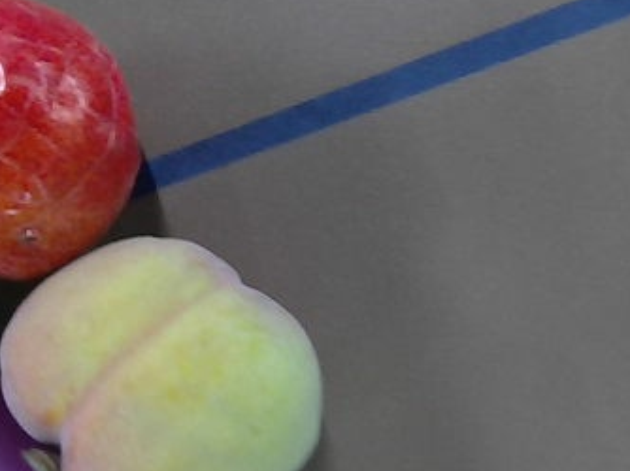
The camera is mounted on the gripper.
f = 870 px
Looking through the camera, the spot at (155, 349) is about 20.5 cm away.
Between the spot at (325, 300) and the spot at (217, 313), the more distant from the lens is the spot at (325, 300).
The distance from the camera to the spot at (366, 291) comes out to 26.5 cm.
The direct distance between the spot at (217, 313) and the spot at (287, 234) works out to 6.0 cm.
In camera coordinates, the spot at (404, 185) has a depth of 26.4 cm.
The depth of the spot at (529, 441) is 26.0 cm.
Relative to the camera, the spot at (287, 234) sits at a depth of 26.8 cm.
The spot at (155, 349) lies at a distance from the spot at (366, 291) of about 8.1 cm.
